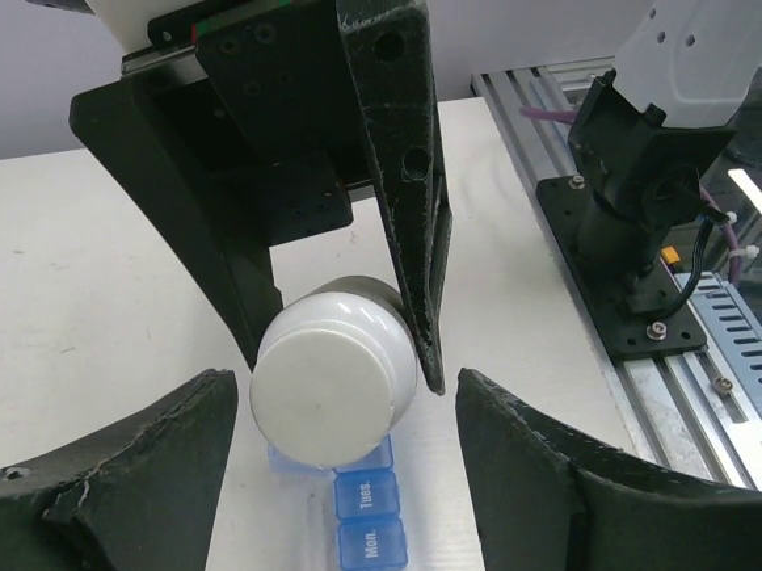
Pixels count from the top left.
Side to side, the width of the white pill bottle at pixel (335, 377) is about 5.0cm.
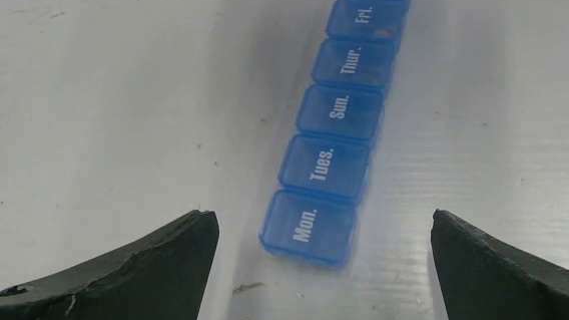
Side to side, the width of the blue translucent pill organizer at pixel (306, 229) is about 2.7cm.
